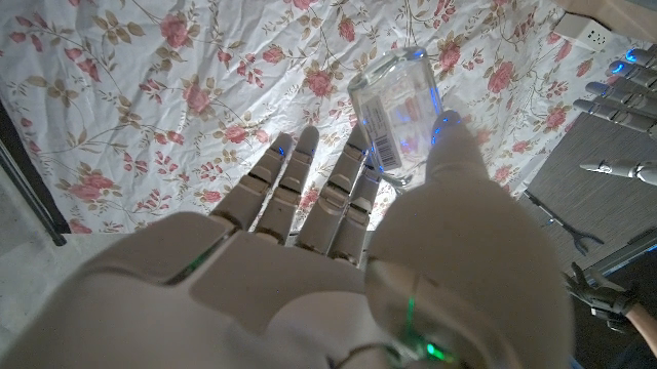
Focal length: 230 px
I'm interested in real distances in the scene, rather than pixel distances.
The Euclidean distance from pixel (565, 239) to pixel (82, 69) measures 247.2 cm.
The straight-line distance between pixel (558, 22) and pixel (605, 187) is 138.4 cm.
In the comparison between pixel (485, 41) and pixel (82, 69), the closer to the camera is pixel (82, 69).
Comparing pixel (126, 13) and pixel (605, 187), the more distant object is pixel (605, 187).
Pixel (167, 214) lies at roughly 69.9 cm from the camera.
Checking pixel (558, 22) against pixel (565, 239), the one with less depth is pixel (558, 22).
